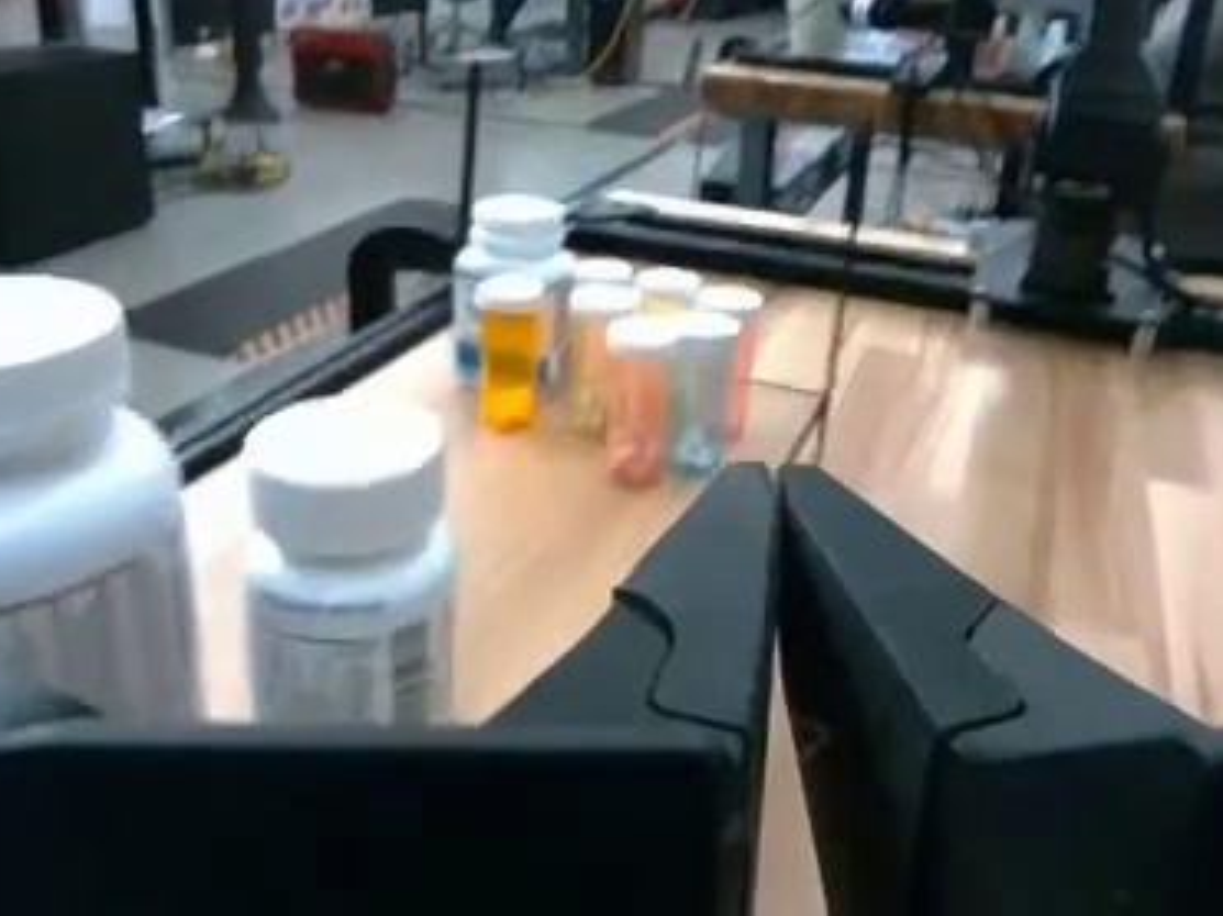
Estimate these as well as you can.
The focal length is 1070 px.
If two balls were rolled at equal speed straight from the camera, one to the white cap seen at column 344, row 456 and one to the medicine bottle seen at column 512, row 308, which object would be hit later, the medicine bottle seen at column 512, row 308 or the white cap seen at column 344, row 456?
the medicine bottle
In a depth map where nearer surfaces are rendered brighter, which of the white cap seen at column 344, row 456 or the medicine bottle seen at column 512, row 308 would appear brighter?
the white cap
